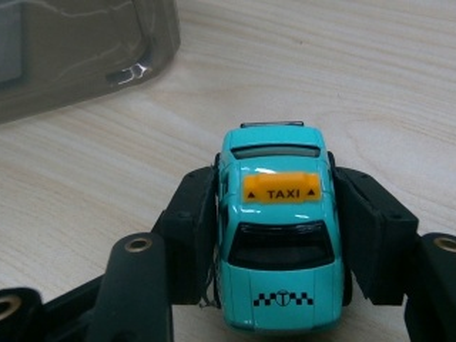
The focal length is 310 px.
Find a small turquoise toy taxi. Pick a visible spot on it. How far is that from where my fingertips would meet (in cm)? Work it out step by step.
Where the fingertips would meet: pixel (273, 188), depth: about 11.2 cm
Small turquoise toy taxi: pixel (278, 228), depth: about 7.2 cm
Forward = object depth - fingertip depth = 7.2 - 11.2 = -4.0 cm
Right of the fingertips: about -0.2 cm
Down from the fingertips: about 0.7 cm
Total distance = sqrt(forward^2 + right^2 + down^2) = sqrt((-4.0)^2 + (-0.2)^2 + 0.7^2) = 4.1 cm
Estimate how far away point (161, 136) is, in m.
0.133
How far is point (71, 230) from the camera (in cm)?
11.5
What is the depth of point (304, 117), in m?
0.134
